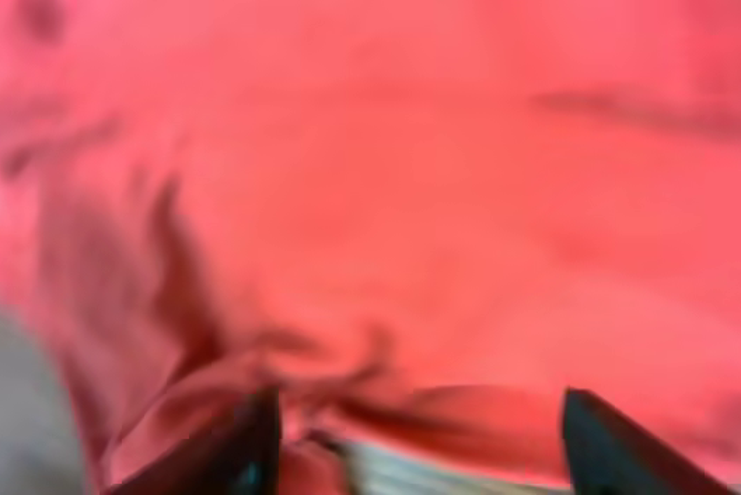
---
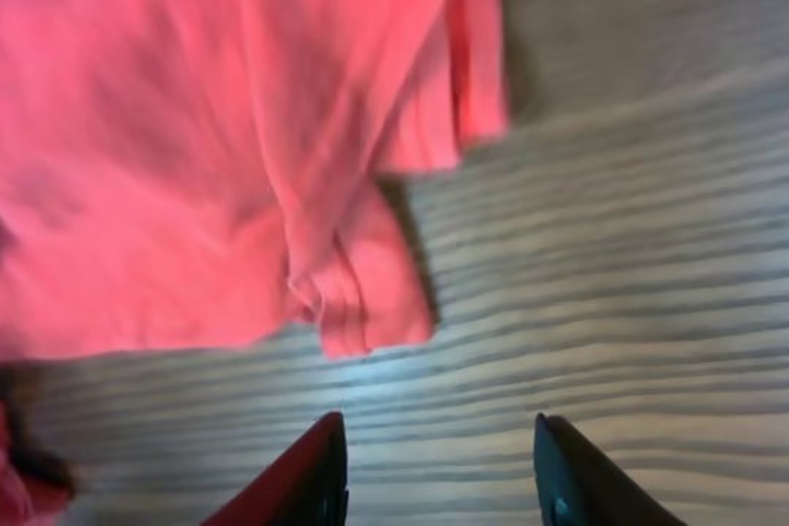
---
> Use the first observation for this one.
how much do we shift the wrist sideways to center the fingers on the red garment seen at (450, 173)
Just about 0.006 meters right.
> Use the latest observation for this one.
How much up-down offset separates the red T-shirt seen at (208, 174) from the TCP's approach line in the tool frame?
Moving 0.035 meters up aligns it.
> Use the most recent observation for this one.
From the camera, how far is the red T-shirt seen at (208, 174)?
Roughly 0.145 meters from the viewpoint.
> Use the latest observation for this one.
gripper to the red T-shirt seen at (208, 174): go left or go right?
For the red T-shirt seen at (208, 174), it's left.
